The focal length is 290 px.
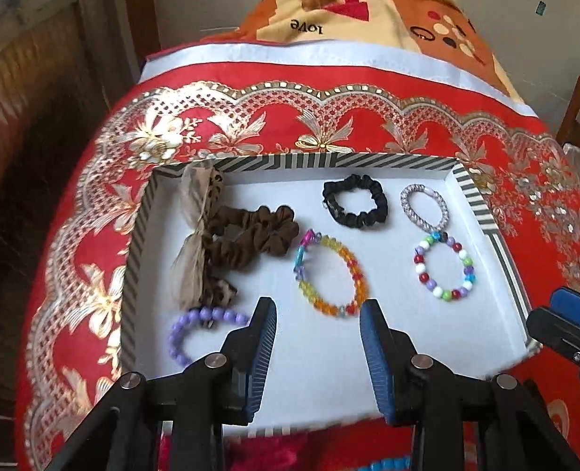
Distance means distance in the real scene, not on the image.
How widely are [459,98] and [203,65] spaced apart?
38.4cm

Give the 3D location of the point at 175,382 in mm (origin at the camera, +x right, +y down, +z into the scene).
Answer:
(-36, 44, 76)

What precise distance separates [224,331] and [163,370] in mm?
59

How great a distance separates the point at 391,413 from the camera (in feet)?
0.21

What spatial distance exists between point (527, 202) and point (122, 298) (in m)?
0.48

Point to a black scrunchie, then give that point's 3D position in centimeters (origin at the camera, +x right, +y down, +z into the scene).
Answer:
(355, 202), at (6.5, -3.3, 28.1)

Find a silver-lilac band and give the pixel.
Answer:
(424, 212)

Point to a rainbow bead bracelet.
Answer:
[330, 270]

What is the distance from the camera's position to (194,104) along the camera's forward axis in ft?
1.10

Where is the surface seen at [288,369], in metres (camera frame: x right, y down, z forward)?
(-0.003, 0.098, 0.197)

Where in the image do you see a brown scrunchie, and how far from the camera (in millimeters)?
(250, 237), 236 millimeters

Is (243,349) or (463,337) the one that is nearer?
(243,349)

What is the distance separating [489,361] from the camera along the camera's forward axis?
196mm

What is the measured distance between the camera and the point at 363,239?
259 millimetres

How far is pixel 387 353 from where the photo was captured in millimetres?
81

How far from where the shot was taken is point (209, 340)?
0.675 ft

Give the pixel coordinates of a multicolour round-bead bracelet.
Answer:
(444,268)

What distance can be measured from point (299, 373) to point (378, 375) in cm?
13.0

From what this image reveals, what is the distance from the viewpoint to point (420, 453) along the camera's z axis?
0.04m

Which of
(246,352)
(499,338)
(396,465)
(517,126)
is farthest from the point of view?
(517,126)

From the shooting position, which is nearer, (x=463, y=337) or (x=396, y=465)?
(x=396, y=465)

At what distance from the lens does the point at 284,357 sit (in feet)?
0.66

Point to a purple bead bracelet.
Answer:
(200, 331)
